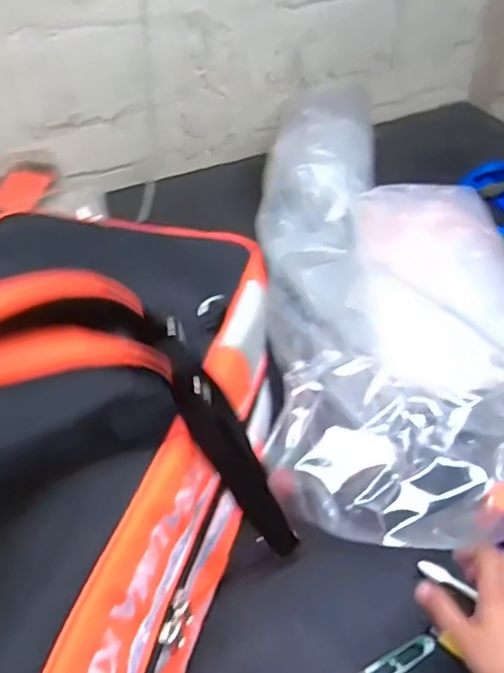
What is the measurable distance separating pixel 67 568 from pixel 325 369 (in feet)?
1.455

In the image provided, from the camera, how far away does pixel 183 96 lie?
46.62 inches

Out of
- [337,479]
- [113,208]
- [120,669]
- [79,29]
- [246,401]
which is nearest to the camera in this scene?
[120,669]

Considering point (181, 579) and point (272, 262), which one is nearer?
point (181, 579)

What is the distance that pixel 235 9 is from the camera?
112.7cm

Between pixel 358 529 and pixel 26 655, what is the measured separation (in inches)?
12.74

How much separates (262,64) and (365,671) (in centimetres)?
111.3

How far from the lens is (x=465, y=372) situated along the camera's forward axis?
0.707 metres

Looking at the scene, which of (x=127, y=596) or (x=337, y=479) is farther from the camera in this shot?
(x=337, y=479)

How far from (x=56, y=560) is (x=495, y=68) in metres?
1.400

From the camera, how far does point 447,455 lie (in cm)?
64.4

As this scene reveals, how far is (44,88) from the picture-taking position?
107.5 centimetres

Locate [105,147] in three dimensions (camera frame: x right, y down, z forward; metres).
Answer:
(-0.259, -0.331, 1.181)

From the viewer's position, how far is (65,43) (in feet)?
3.448

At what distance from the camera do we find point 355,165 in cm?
111.4

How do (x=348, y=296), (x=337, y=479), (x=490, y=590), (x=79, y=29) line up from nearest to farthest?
(x=490, y=590) < (x=337, y=479) < (x=348, y=296) < (x=79, y=29)

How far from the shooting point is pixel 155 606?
16.96 inches

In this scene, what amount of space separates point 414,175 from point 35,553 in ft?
4.301

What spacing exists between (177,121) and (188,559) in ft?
3.003

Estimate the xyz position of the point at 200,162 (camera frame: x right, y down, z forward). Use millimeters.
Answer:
(-94, -327, 1243)

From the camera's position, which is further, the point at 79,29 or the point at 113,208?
the point at 113,208

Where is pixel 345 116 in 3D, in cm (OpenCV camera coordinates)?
(17.1, -38.7, 114.6)

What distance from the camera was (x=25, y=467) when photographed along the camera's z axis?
1.517 ft
